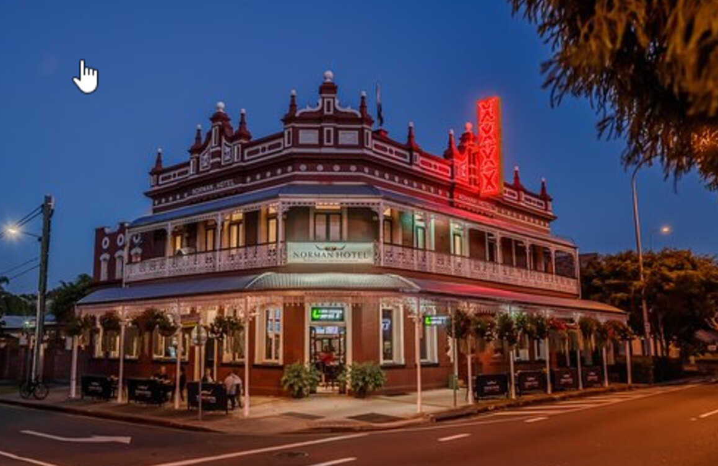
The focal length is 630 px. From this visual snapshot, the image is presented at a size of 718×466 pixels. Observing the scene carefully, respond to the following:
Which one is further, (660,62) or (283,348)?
(283,348)

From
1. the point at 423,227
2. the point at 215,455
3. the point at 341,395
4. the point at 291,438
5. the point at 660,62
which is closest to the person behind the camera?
the point at 660,62

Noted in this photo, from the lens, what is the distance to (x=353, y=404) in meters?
21.1

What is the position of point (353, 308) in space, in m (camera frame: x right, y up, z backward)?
(-0.21, -2.94, -24.78)

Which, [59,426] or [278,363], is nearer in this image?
[59,426]

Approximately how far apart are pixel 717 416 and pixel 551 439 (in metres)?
6.67

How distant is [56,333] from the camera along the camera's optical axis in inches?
1410

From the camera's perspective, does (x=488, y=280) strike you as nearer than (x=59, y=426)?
No

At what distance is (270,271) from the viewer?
24.8 m

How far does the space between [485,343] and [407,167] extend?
9.23 m

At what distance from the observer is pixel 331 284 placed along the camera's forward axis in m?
22.3

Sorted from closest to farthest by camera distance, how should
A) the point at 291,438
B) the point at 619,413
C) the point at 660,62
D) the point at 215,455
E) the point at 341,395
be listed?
the point at 660,62 → the point at 215,455 → the point at 291,438 → the point at 619,413 → the point at 341,395

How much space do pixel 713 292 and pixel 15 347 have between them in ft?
135

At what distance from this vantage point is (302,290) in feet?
72.2

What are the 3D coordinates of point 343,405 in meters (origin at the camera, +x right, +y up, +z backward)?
(-0.52, -5.69, -20.87)

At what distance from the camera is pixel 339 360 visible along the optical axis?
24823mm

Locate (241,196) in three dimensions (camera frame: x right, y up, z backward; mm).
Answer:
(-5053, 1585, -27238)

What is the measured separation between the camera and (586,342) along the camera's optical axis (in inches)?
1143

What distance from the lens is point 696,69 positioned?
10.4 ft

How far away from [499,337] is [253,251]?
1023cm

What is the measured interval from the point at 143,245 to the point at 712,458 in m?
29.2

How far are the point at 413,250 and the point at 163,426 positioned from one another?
12.5 m

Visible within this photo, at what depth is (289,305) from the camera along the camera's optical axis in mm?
24722
